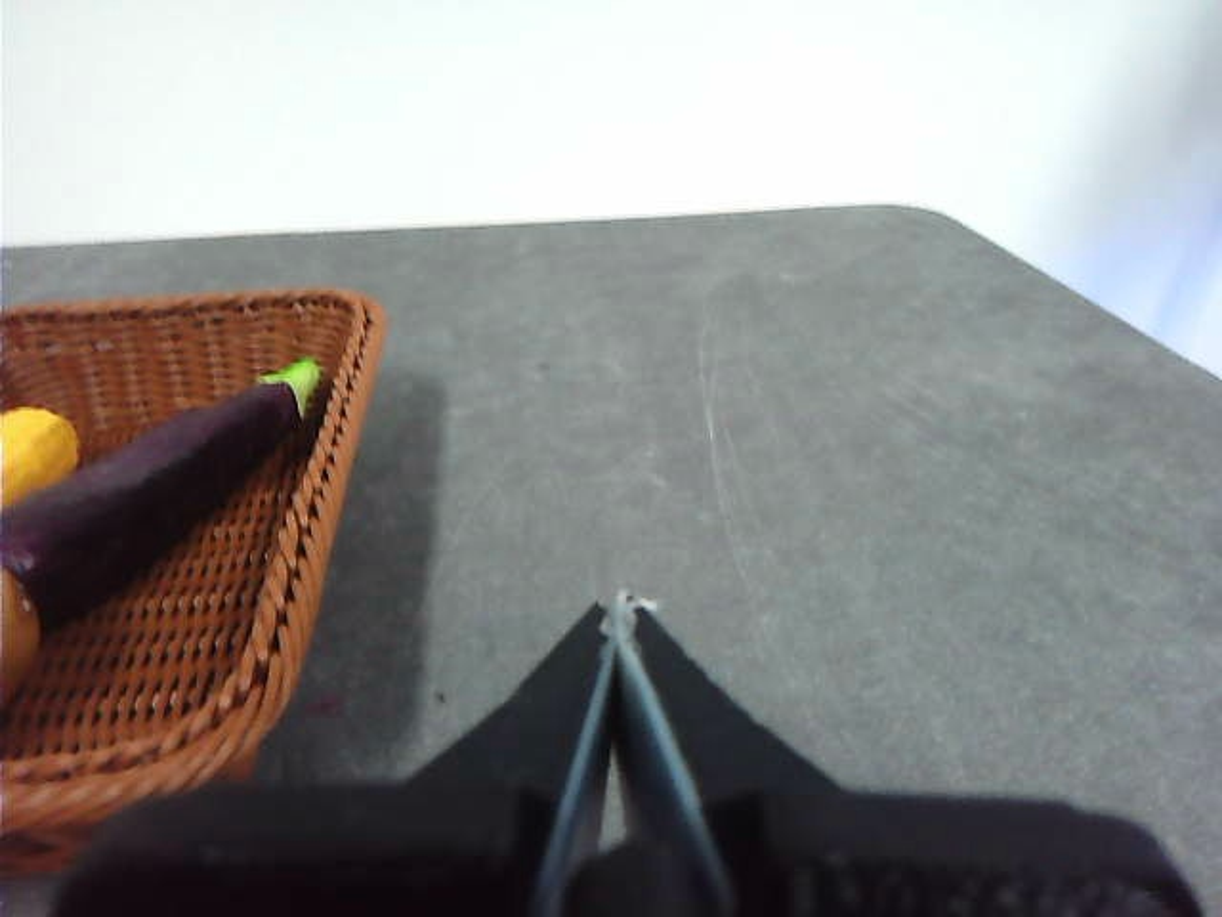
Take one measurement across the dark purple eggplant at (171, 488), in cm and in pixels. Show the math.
True span ≈ 3.9 cm
Opposite edges: (141, 434), (192, 526)
Span in the image = √((192 - 141)² + (526 - 434)²) = 105 px
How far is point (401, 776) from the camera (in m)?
0.256
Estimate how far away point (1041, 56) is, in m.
0.719
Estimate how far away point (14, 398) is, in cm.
38.8
